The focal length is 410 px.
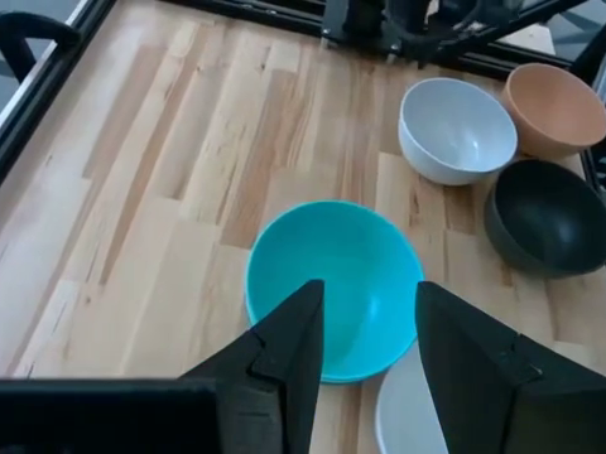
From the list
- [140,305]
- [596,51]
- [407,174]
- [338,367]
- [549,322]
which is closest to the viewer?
[338,367]

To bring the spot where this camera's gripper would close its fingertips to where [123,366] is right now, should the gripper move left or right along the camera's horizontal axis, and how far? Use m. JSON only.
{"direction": "left", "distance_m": 0.184}

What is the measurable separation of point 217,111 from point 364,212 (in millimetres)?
282

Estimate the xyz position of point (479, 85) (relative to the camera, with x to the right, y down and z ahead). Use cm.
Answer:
(28.7, -23.1, 64.1)

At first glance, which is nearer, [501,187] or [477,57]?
[501,187]

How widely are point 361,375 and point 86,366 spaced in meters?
0.252

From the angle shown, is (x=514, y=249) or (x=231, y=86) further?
(x=231, y=86)

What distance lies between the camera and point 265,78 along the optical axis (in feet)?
1.925

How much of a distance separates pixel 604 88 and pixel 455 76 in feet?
0.734

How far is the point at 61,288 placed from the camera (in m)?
0.417

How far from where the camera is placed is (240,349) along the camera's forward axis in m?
0.069

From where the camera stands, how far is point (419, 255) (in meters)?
0.479

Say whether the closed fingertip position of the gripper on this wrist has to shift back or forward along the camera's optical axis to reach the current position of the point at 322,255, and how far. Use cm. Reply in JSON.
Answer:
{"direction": "forward", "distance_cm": 28.4}

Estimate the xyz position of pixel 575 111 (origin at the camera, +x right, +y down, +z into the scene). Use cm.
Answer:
(39.8, -16.9, 56.1)

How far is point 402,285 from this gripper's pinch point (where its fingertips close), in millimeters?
264

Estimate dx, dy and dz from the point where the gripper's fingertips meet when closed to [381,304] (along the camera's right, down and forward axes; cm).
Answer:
(5.4, 5.2, 26.7)

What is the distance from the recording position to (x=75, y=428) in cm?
3.7

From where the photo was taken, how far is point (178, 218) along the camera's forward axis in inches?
18.40

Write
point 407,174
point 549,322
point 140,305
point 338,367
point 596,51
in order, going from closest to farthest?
1. point 338,367
2. point 140,305
3. point 549,322
4. point 407,174
5. point 596,51

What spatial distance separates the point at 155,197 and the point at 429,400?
1.190 ft

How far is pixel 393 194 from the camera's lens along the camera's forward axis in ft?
1.695

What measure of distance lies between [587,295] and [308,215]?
0.381 meters

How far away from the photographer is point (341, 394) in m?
0.395

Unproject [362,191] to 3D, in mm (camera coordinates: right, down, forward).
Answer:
(77, -45, 513)

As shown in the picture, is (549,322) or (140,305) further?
(549,322)

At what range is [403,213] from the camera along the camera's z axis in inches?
19.86

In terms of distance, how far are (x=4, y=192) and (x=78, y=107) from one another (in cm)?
13.4
